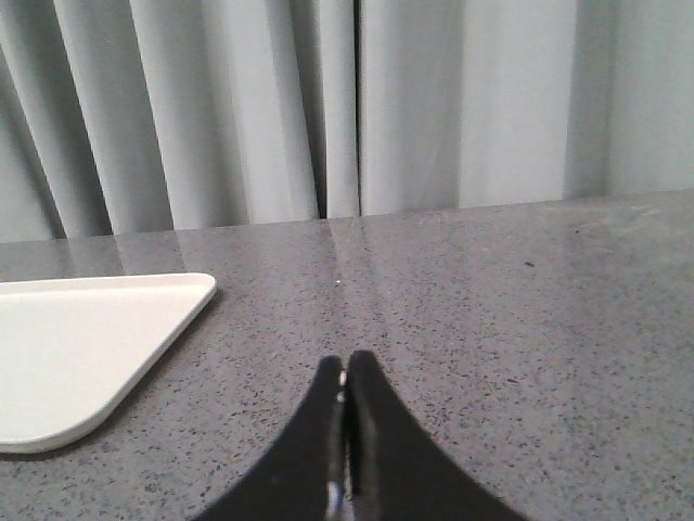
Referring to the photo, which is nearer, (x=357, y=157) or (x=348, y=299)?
(x=348, y=299)

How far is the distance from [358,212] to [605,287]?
324 millimetres

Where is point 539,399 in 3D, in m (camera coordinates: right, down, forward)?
(0.102, 0.079, 0.281)

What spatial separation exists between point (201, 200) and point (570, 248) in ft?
1.431

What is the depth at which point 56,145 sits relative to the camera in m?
0.673

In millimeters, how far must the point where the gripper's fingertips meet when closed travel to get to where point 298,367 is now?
226

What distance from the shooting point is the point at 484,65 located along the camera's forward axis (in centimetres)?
61.4

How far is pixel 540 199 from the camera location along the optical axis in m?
0.636

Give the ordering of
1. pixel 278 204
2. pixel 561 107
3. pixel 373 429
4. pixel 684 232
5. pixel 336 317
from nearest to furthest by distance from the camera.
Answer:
pixel 373 429
pixel 336 317
pixel 684 232
pixel 561 107
pixel 278 204

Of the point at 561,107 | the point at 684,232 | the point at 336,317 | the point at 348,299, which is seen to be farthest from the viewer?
the point at 561,107

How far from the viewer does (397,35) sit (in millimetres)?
583

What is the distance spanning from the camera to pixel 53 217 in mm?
716

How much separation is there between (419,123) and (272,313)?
1.066 feet

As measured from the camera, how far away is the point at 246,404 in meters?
0.305

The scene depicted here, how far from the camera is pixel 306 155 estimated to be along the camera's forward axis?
0.646m

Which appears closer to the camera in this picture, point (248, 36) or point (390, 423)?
point (390, 423)

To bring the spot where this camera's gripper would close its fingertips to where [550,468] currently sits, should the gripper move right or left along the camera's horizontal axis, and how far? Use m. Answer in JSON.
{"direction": "right", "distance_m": 0.087}

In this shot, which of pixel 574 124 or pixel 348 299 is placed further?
pixel 574 124

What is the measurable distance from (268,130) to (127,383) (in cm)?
38.3

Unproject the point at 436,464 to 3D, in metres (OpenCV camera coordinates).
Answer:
(0.012, 0.029, 0.072)

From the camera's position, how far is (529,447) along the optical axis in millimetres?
249

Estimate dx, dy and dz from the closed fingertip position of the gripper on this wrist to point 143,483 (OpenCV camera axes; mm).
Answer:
(-97, 79, 137)

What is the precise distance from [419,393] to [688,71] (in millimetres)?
512

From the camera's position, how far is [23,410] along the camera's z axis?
0.320m

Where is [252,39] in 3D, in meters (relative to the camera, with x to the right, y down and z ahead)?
(-0.102, -0.232, 0.599)

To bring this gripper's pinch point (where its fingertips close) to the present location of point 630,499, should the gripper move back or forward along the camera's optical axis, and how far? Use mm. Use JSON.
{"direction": "forward", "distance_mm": 99}

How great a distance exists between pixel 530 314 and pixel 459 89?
353mm
